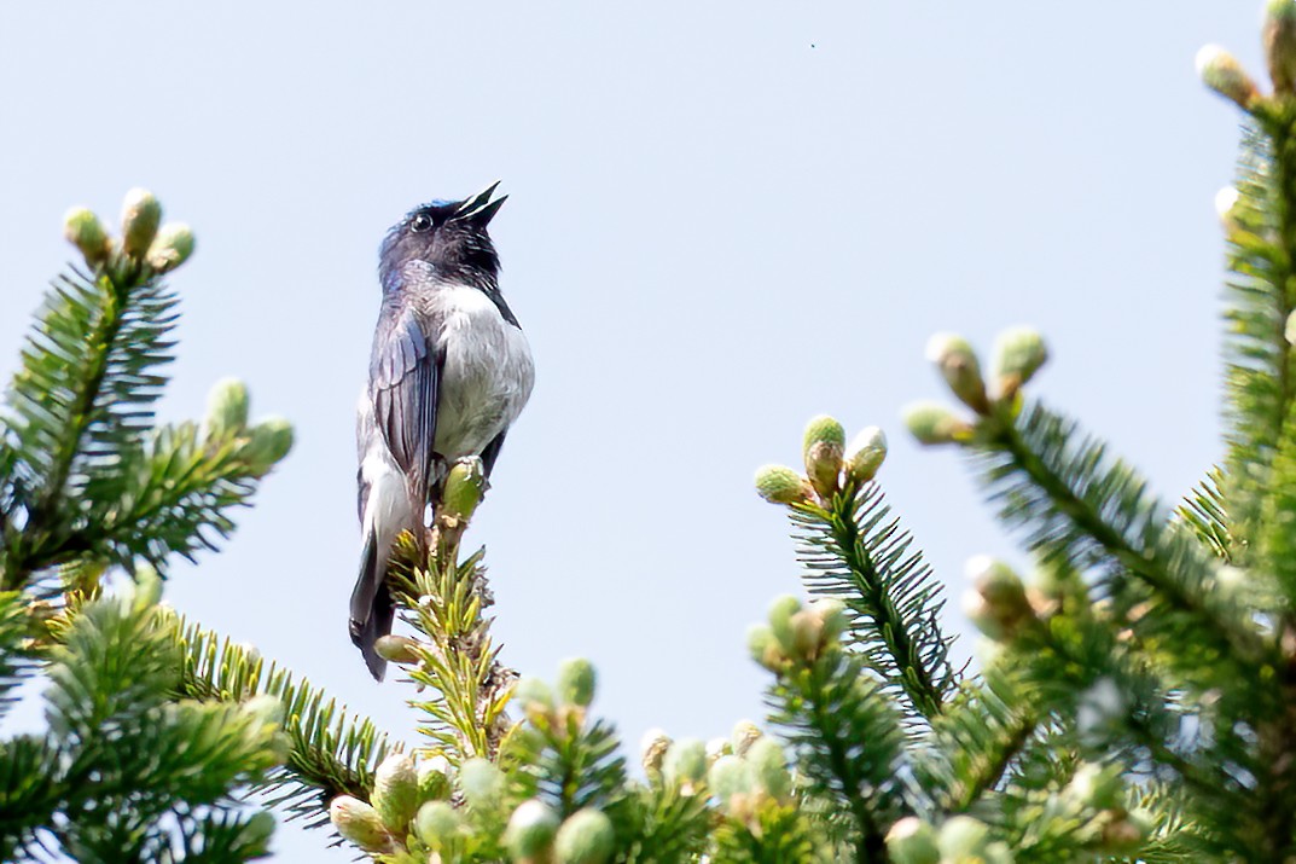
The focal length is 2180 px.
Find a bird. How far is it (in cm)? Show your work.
Pixel: (430, 384)
Edges: (368, 668), (489, 186)
Apparent size = √((489 - 368)² + (668 - 186)²) = 497 px
Real size ≈ 15.0 cm
Distance = focal length · real size / apparent size = 2180 · 15.0 / 497 = 65.8 cm
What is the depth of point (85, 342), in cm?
33.5
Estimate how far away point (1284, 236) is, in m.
0.326
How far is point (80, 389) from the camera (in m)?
0.335
